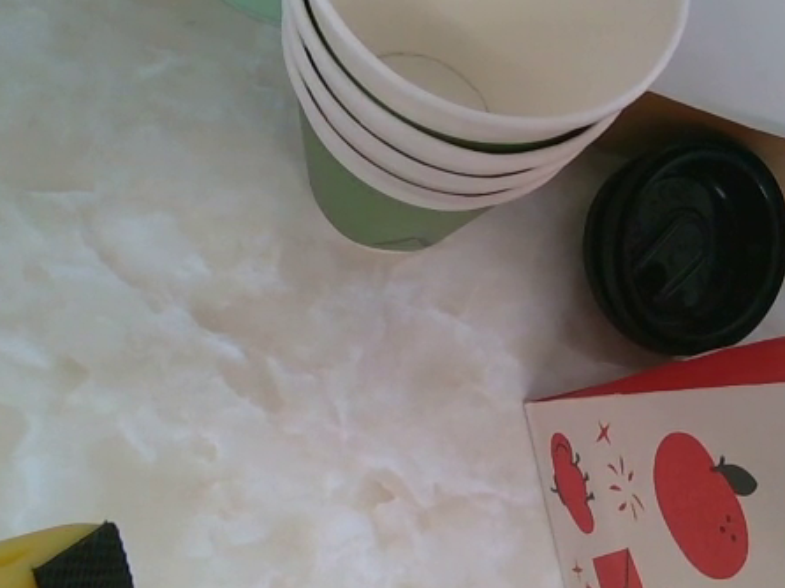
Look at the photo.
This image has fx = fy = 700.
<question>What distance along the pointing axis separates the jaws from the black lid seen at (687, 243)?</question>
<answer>21.3 centimetres</answer>
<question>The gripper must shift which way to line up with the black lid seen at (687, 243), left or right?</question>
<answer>Right</answer>
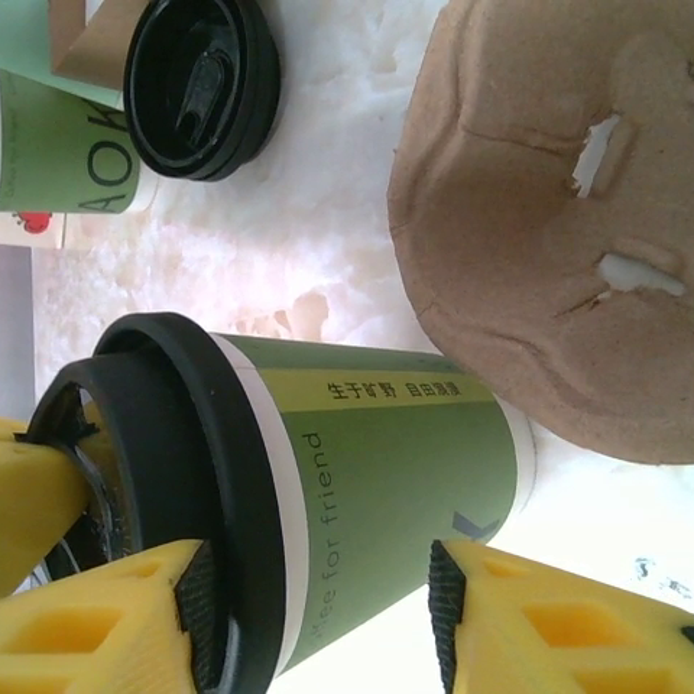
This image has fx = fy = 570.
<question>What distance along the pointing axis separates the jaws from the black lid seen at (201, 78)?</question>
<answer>24.0 centimetres</answer>
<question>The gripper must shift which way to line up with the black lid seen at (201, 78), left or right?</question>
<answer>Left</answer>
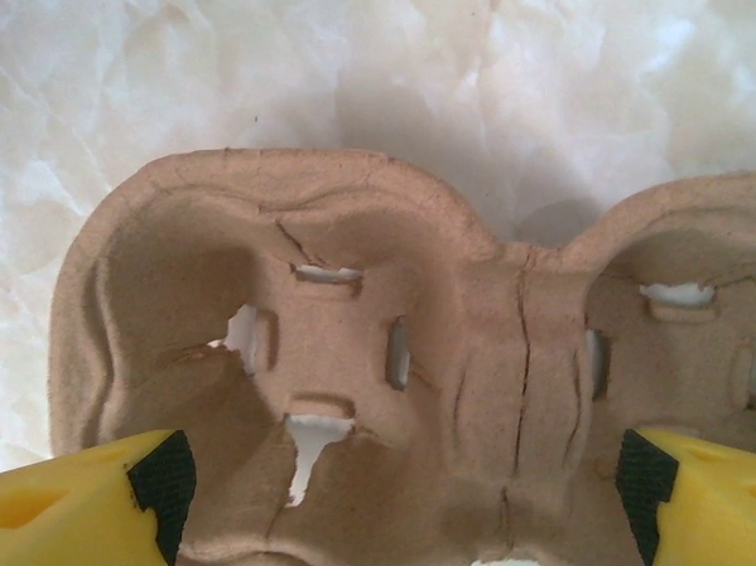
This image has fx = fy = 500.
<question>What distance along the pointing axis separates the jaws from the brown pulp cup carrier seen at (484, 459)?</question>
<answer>1.1 centimetres</answer>
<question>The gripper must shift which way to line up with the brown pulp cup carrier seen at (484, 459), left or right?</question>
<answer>Right</answer>
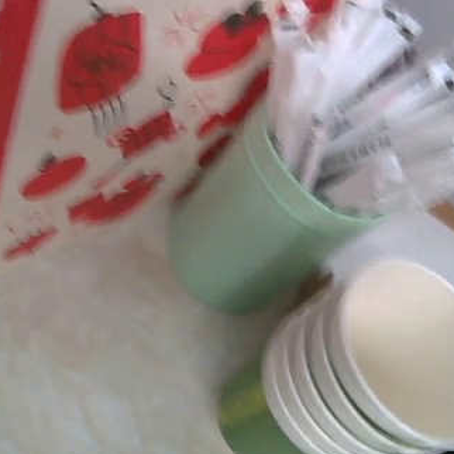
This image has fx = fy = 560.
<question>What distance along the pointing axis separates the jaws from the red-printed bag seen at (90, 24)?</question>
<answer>14.8 centimetres</answer>
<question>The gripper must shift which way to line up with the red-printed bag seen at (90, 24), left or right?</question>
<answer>Left</answer>
